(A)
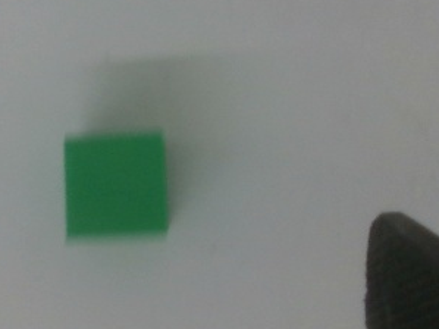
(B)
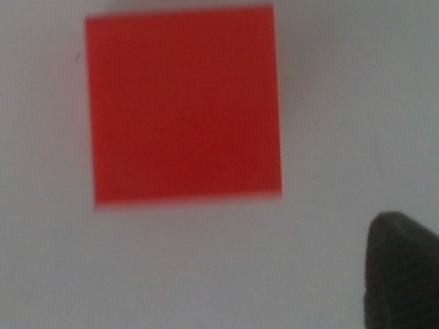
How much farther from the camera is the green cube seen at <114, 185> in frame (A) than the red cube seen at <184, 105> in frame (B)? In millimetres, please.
152 mm.
